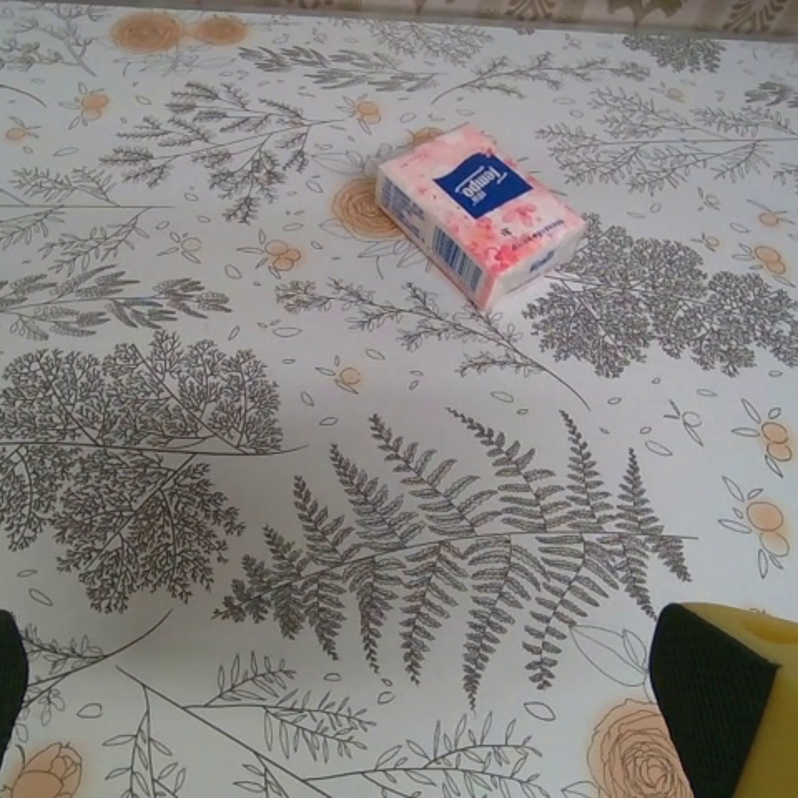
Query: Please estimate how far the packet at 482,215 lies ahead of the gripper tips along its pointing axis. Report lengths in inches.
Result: 7.7 inches
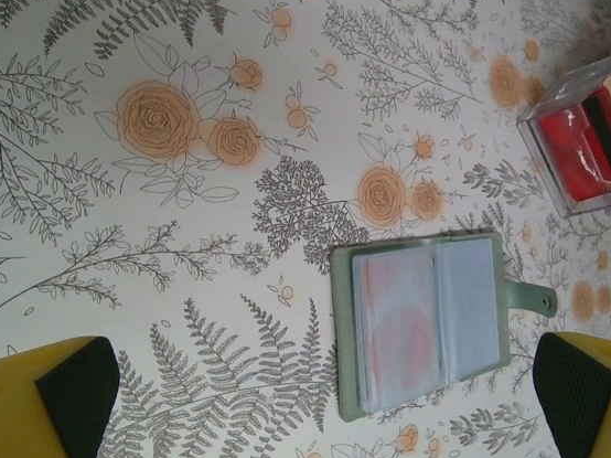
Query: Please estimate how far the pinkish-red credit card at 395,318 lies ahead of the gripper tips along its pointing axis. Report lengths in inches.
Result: 5.5 inches
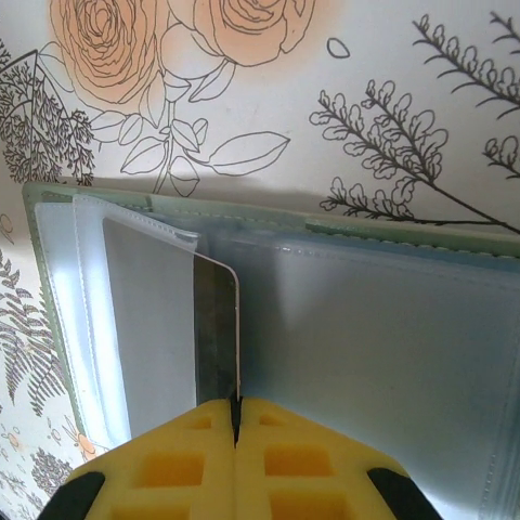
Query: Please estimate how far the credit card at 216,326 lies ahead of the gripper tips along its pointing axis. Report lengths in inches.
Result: 0.5 inches
